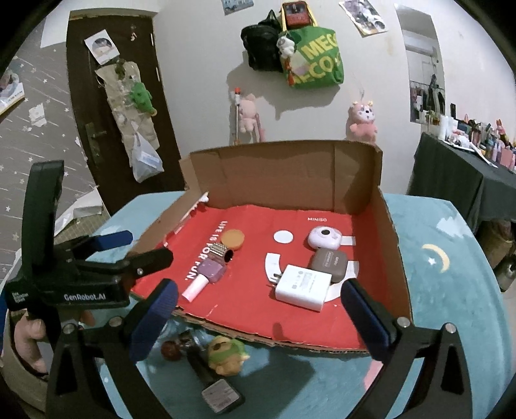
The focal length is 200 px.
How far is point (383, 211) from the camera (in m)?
0.231
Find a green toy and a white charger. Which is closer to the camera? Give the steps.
Green toy: pixel (227, 355), depth ≈ 15.7 cm
White charger: pixel (303, 287), depth ≈ 21.4 cm
Depths: 15.7 < 21.4
Closer: green toy
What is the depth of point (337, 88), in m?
0.905
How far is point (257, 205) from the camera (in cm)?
39.9
